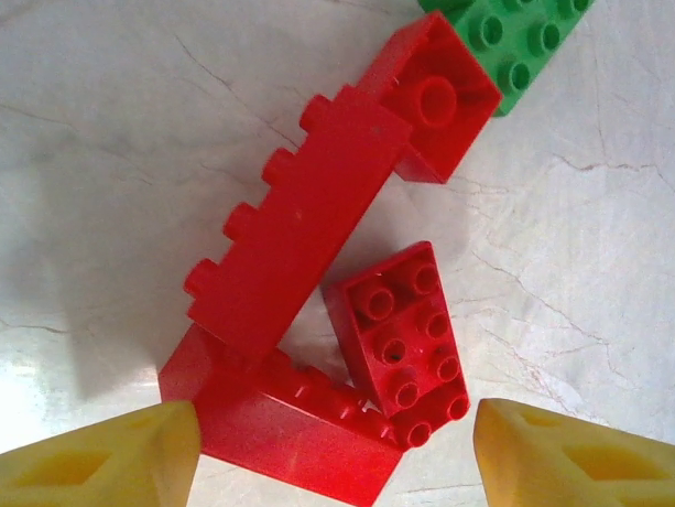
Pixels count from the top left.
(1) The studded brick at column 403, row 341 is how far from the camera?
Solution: 5.1 in.
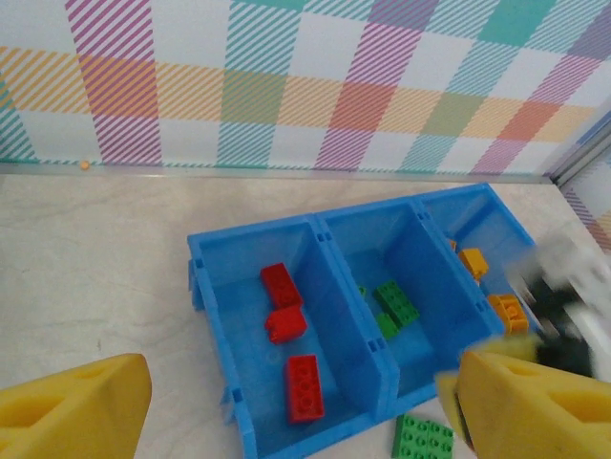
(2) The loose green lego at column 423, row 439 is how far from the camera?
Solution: 16.8 in.
